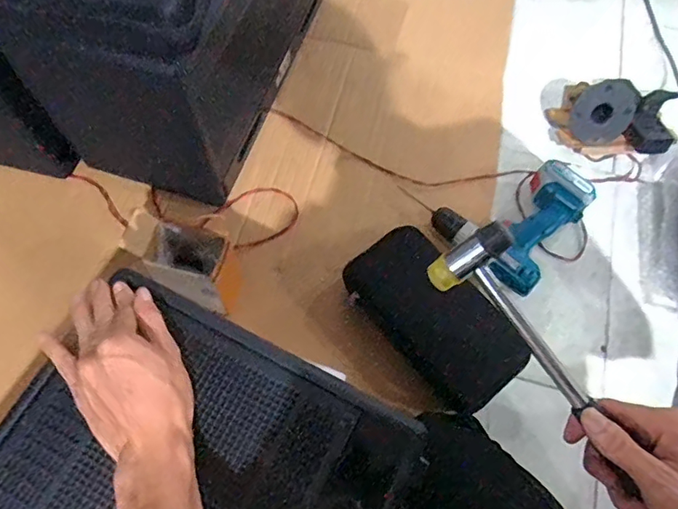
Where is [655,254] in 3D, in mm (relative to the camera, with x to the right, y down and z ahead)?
(487, -1, 783)

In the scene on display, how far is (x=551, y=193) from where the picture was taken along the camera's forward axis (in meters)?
0.781

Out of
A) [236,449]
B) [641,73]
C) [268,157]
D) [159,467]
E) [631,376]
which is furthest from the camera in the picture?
[641,73]

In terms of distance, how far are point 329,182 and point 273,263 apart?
0.555 feet

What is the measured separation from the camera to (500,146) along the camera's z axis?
33.98 inches

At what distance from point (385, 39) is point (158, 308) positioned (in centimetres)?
73.4

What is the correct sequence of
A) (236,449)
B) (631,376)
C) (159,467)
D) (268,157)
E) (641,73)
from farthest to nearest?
(641,73)
(268,157)
(631,376)
(236,449)
(159,467)

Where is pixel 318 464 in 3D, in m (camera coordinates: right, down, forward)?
(-0.015, 0.162, 0.392)

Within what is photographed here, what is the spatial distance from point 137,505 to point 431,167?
668 mm

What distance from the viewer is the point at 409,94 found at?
914 millimetres

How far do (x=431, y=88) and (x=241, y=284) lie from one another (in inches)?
19.40

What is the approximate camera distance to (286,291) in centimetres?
76.6

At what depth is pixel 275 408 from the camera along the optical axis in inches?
16.05

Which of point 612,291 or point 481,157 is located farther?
point 481,157

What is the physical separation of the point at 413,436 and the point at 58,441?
0.276 m

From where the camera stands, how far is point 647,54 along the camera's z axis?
0.981 meters

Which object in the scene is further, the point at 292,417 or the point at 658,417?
the point at 292,417

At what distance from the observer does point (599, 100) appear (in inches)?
32.55

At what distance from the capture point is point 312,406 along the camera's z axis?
1.342ft

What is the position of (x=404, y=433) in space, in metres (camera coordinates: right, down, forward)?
(0.052, 0.141, 0.402)

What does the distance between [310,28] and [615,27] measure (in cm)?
59.5

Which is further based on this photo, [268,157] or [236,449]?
[268,157]

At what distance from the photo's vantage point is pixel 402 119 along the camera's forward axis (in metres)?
0.892
